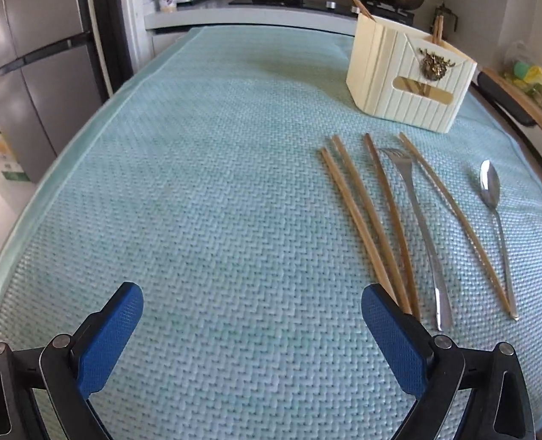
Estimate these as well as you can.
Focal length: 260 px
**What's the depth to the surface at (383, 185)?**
23.2 centimeters

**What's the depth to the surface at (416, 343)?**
6.9 centimeters

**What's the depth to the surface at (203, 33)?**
53.8 centimeters

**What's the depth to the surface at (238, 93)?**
32.2 centimeters

